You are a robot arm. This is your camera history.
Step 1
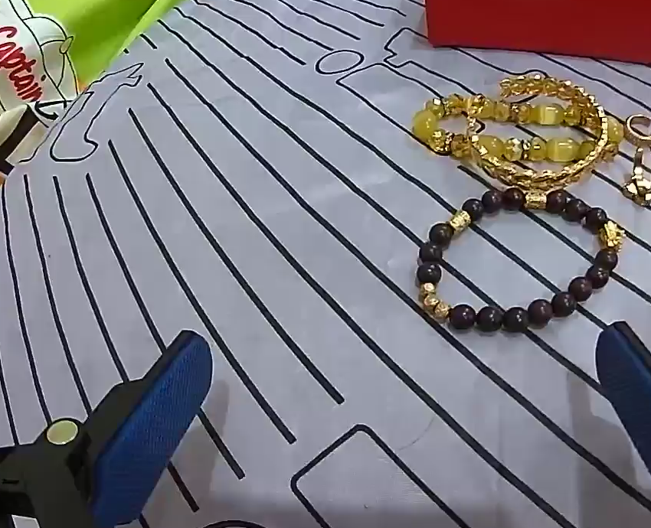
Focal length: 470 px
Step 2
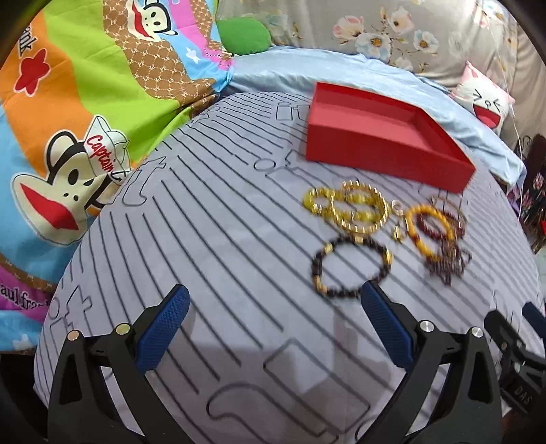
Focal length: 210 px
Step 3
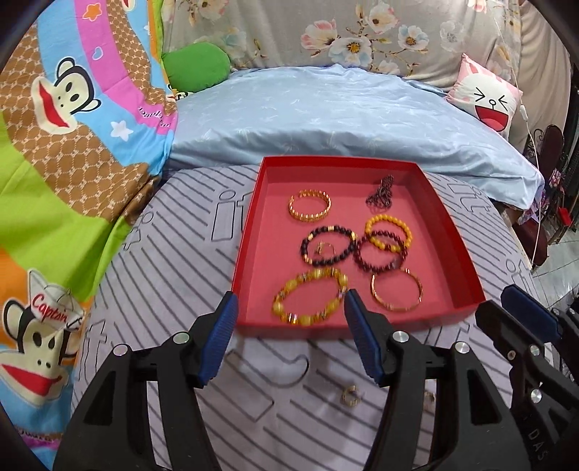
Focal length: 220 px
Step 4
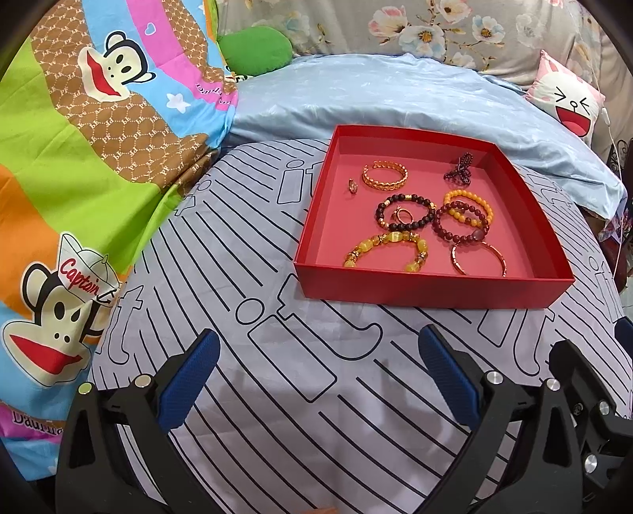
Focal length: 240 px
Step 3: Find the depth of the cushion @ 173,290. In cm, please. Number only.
23.1
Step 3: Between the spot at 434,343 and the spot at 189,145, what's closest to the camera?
spot at 434,343
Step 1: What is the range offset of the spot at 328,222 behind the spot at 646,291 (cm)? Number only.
4.6
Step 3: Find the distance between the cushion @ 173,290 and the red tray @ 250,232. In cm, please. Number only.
11.6
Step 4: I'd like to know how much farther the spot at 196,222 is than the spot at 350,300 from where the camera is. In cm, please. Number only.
9.2
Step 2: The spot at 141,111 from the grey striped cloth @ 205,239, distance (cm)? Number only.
30.5
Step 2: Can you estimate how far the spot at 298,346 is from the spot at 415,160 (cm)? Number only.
23.3
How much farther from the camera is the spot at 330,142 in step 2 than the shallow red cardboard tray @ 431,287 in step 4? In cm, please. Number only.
6.5
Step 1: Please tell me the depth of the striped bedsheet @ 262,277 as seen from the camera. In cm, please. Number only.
16.6
